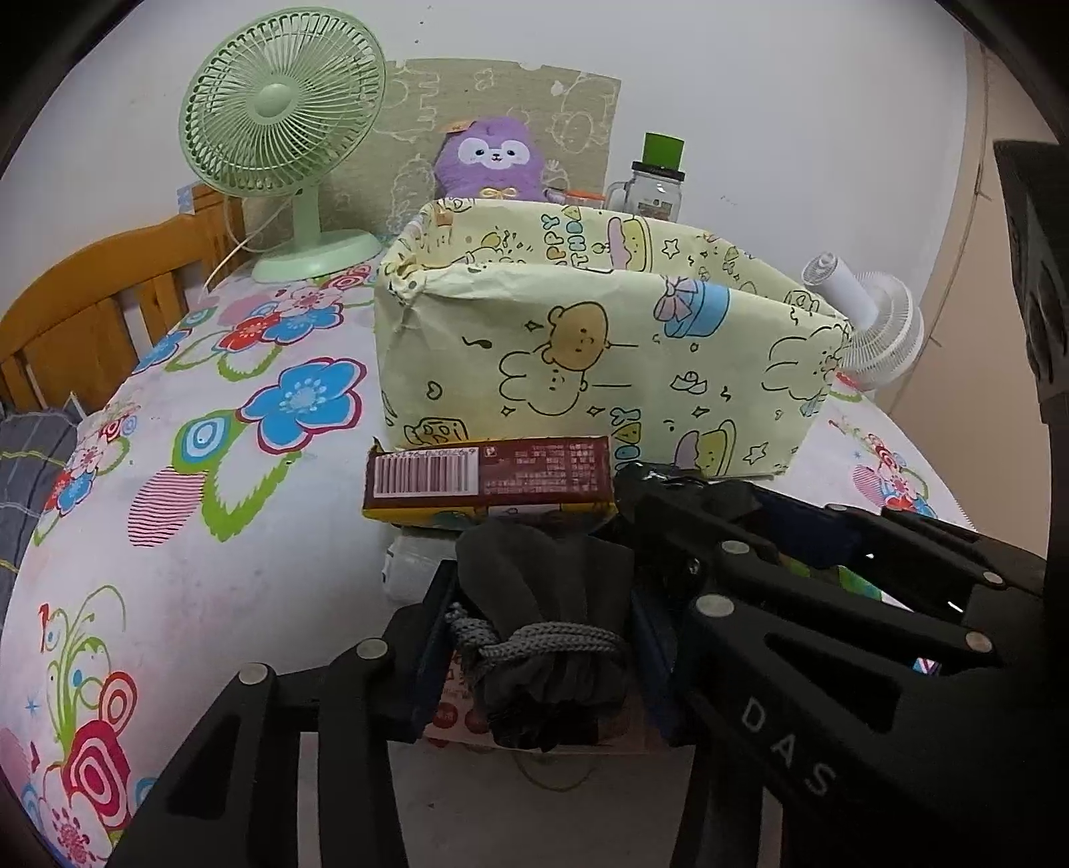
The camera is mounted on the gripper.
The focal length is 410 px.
Which of the grey drawstring pouch or the jar has the larger y coordinate if y increases upward in the image?
=> the jar
Suppose the purple plush is to be moved into the jar's column of the photo. Is the needed shift toward the right?
=> yes
